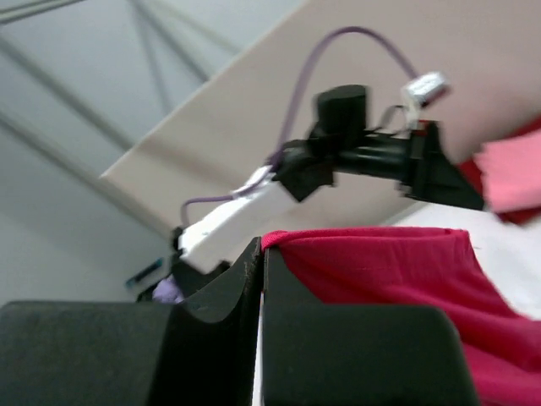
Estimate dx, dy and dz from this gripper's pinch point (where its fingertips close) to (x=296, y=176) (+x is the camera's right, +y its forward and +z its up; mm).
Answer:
(30, 296, 51)

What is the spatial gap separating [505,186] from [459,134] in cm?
18.6

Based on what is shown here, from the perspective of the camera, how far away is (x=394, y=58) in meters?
0.66

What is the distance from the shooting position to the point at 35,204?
2.30m

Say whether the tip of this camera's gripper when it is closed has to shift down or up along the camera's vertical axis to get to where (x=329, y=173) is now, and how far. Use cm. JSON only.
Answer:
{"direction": "up", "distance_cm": 5.5}

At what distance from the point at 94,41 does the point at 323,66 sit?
1.58 meters

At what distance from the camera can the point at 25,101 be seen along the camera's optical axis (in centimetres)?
169.7

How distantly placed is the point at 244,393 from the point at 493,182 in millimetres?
760

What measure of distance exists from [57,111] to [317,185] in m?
1.83

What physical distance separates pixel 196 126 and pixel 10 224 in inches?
88.18

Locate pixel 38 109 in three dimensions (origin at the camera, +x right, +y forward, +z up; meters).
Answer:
(-1.263, 1.728, 0.479)

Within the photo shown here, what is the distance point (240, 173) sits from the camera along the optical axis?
793 millimetres

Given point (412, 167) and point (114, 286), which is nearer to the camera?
point (412, 167)

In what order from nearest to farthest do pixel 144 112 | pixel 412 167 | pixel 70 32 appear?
pixel 412 167, pixel 70 32, pixel 144 112

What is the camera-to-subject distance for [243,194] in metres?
0.47

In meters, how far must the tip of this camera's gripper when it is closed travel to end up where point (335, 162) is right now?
0.33

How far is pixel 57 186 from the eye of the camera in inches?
92.78

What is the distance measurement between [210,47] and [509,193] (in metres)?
1.58

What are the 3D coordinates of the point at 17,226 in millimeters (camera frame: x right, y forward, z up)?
(-1780, 2238, -175)

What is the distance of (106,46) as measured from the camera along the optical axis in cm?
171.9

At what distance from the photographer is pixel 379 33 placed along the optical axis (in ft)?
2.07

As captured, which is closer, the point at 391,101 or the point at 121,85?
the point at 391,101

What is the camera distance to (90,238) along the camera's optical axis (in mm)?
2529

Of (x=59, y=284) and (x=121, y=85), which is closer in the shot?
(x=121, y=85)

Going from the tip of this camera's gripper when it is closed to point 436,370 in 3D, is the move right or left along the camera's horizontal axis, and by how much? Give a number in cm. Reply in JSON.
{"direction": "right", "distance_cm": 2.0}

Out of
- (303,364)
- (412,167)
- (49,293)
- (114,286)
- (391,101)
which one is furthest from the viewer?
(114,286)

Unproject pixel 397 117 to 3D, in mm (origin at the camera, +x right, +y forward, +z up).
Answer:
(270, 746, 186)
